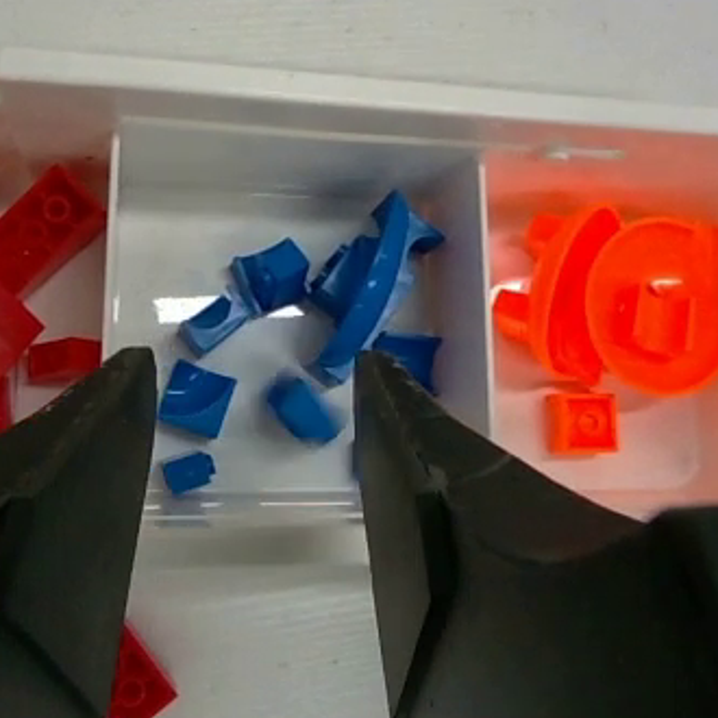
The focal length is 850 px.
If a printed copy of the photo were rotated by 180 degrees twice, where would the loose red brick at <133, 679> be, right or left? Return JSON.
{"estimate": "left"}
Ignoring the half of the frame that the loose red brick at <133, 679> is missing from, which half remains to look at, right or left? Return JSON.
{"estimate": "left"}
